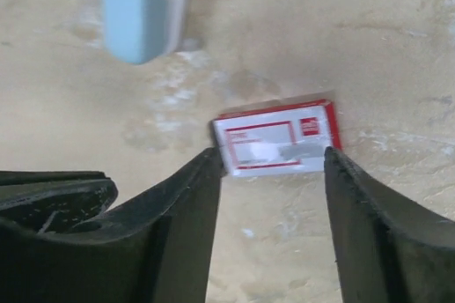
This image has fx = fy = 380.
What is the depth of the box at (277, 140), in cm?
22.7
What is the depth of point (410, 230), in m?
0.071
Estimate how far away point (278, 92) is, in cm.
22.5
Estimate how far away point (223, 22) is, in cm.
22.3
